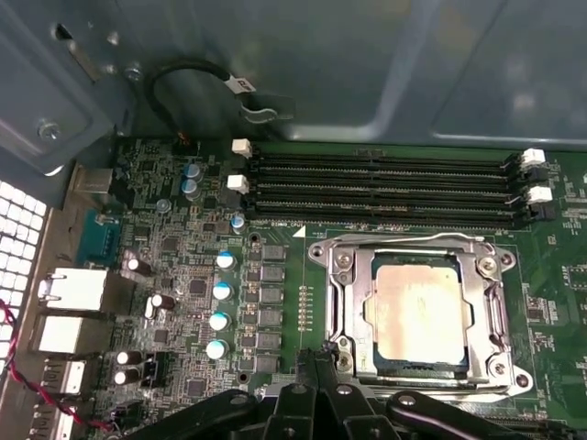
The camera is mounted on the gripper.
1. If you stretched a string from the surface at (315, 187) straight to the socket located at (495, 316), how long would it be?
4.2 inches
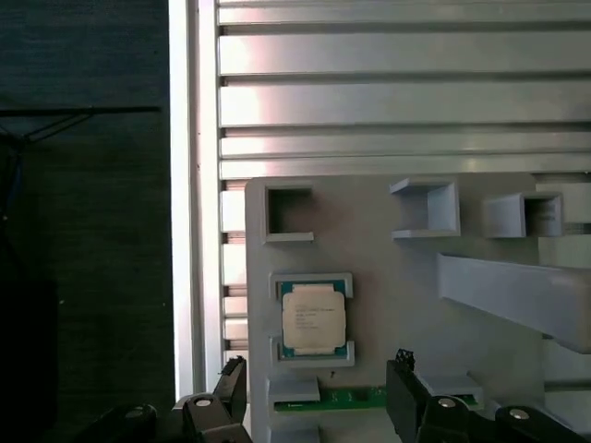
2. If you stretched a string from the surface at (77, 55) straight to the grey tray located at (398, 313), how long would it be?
50.8 inches
